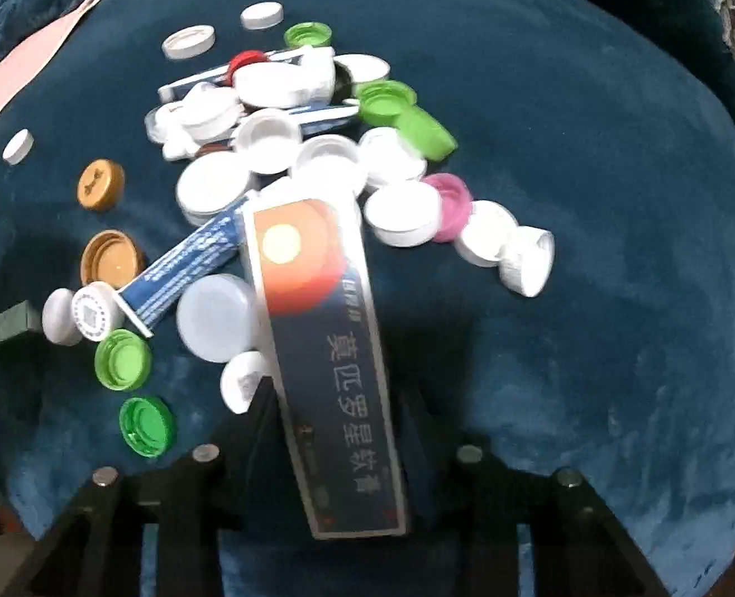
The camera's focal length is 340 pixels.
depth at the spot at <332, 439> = 10 centimetres
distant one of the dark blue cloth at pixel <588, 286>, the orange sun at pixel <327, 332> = the dark blue cloth
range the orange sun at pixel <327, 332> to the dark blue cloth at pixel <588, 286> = 14 centimetres
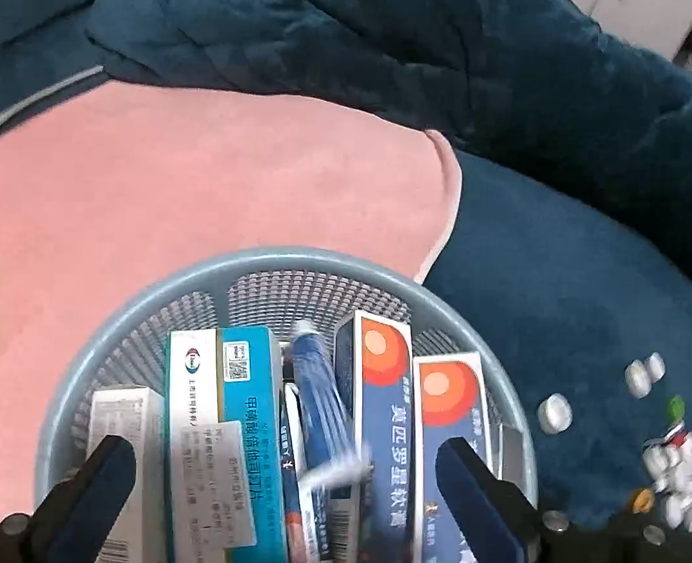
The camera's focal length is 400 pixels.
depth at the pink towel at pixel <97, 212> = 29 centimetres
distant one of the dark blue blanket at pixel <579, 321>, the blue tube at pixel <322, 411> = the dark blue blanket
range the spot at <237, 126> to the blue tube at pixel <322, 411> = 35 centimetres
